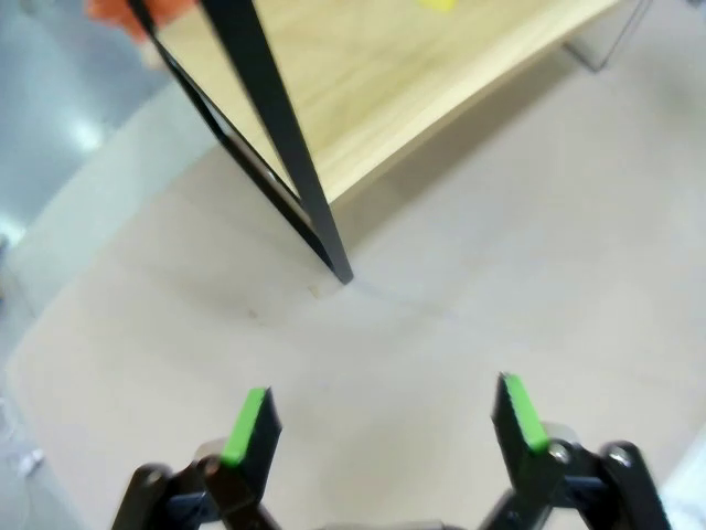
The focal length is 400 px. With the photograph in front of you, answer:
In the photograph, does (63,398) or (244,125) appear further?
(63,398)

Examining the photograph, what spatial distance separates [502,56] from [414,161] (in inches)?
6.76

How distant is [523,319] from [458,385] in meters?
0.083

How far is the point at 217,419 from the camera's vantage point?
1.073 ft

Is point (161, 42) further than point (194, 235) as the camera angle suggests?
No

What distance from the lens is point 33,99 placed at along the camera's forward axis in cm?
133.3

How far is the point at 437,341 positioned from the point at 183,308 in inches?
9.14

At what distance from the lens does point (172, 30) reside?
0.229 m

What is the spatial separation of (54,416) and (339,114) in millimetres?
422

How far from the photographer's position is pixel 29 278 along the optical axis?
4.115 ft

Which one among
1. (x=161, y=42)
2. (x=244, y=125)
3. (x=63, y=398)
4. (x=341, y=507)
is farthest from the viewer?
(x=63, y=398)

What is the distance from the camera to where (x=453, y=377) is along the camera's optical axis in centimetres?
32.7

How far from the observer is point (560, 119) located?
372 mm

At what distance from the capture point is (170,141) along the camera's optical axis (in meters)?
1.329

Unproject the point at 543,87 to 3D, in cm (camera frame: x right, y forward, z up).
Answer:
(21.2, 38.1, 20.5)

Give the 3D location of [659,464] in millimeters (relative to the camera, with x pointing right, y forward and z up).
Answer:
(318, 293, -201)

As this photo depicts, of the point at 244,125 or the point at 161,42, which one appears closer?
the point at 244,125

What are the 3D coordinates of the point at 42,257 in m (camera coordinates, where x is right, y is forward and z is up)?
(-1.263, 1.271, 0.053)

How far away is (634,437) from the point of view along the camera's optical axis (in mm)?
302

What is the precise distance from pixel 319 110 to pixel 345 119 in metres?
0.016

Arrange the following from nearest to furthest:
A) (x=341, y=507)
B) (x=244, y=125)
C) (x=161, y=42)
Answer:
1. (x=244, y=125)
2. (x=161, y=42)
3. (x=341, y=507)

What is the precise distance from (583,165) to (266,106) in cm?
37.5

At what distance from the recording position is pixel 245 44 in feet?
0.252
